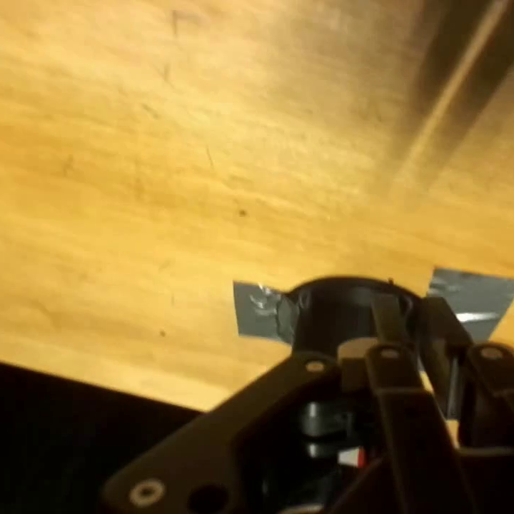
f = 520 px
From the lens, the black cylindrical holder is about 30 centimeters away.
